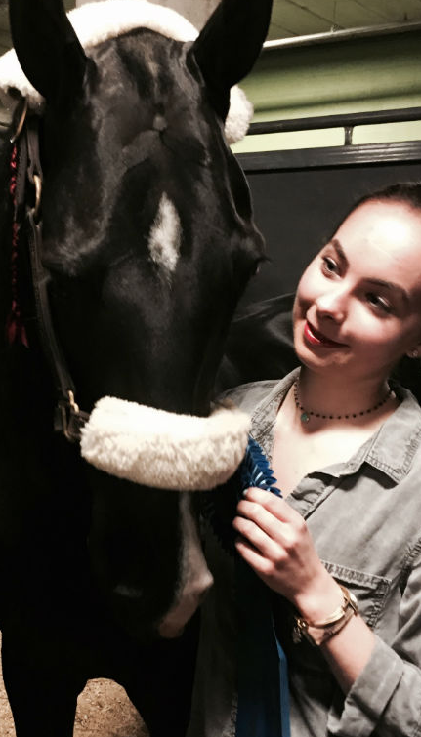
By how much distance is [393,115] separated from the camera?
274cm

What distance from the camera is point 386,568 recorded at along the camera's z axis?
0.77m

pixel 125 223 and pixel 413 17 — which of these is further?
pixel 413 17

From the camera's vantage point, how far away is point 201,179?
0.81 m

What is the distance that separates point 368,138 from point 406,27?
99cm

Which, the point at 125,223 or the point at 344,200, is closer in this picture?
the point at 125,223

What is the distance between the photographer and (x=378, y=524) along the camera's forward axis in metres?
0.78

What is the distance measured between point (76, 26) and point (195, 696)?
747 mm

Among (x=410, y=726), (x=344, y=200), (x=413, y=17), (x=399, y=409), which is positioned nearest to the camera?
(x=410, y=726)

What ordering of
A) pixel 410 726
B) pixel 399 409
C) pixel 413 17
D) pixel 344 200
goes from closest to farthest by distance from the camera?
1. pixel 410 726
2. pixel 399 409
3. pixel 344 200
4. pixel 413 17

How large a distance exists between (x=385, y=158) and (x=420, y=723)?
2293 mm

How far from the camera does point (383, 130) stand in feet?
23.8

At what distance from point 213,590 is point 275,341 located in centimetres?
113

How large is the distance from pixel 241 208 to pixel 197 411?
235mm

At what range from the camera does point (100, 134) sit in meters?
0.83

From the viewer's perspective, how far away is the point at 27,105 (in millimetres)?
905

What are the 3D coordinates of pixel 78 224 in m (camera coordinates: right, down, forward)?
(-0.13, -0.14, 0.79)

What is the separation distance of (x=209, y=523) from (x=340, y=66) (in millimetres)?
7168

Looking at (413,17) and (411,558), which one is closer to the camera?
(411,558)

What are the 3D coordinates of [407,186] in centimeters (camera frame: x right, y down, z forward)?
(19, -18, 83)

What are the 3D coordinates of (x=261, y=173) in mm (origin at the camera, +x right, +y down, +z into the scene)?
(174, -672, 2915)

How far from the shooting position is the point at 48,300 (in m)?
0.83

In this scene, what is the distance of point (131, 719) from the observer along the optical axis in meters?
2.12
